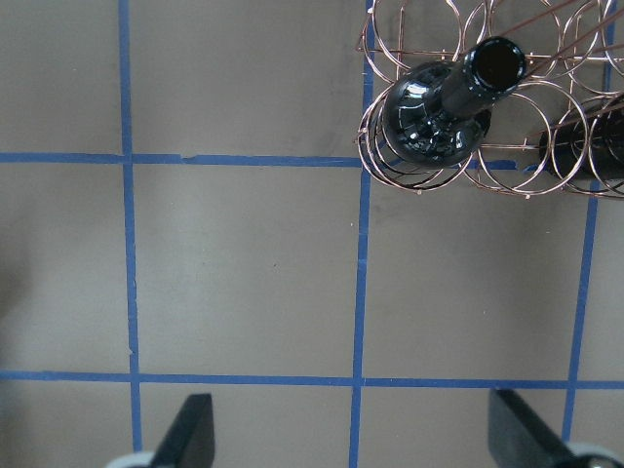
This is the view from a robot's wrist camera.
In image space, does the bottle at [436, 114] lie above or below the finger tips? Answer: above
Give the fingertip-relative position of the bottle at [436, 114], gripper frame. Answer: 0.062 m to the right; 0.120 m up; 0.125 m forward
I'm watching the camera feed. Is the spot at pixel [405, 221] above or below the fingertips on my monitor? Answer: above
